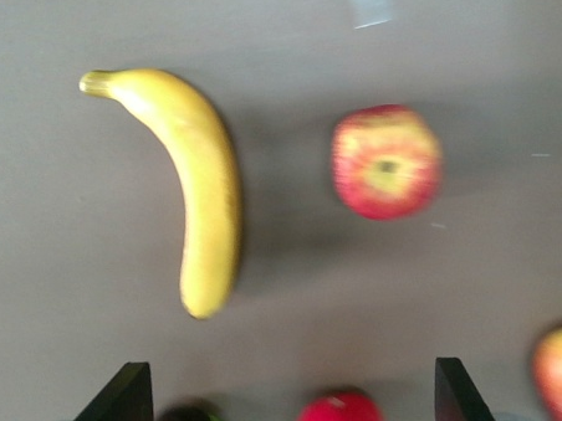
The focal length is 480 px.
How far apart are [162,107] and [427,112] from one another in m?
0.179

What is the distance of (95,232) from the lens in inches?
15.08

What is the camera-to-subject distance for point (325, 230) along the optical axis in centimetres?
36.6

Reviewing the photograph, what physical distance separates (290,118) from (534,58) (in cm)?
17.3

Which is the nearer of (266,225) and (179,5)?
(179,5)

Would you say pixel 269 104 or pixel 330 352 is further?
pixel 330 352

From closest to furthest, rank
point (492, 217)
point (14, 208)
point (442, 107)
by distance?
point (442, 107)
point (492, 217)
point (14, 208)

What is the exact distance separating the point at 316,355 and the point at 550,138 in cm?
24.9

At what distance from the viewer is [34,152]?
0.365m

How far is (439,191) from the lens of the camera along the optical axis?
347 mm

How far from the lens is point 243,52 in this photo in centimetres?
32.7

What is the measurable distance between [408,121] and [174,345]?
0.266 m

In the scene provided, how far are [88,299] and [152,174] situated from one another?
12.2cm

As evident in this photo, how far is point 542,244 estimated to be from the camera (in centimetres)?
35.3

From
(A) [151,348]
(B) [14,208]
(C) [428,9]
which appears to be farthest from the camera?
(A) [151,348]

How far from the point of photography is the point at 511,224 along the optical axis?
13.79 inches

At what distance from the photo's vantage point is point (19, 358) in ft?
1.407

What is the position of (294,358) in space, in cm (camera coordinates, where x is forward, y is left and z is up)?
(40.6, -1.2, -12.3)

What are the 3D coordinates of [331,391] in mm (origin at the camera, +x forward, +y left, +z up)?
(414, -43, -154)

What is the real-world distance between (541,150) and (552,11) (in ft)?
0.313

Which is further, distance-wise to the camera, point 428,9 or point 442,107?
point 442,107

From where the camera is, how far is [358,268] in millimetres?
374

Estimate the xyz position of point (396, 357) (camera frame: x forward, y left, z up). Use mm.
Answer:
(398, -96, -122)
